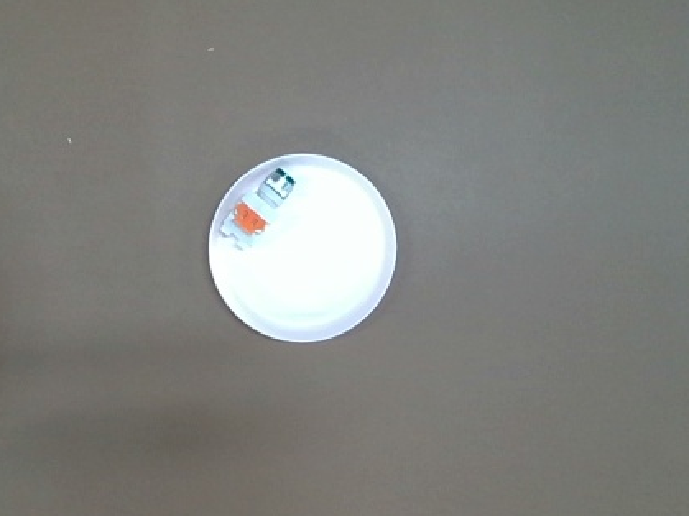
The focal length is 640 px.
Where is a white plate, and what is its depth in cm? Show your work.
Location: (314, 275)
Edge pixels: (209, 248), (395, 248)
Apparent span = 395 − 209 = 186 px
Physical span ≈ 18.3 cm
Depth = focal length × physical span / apparent span = 640 × 18.3 / 186 = 63.0 cm
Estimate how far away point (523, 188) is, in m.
0.628
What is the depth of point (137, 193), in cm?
64.0
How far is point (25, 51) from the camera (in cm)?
62.8
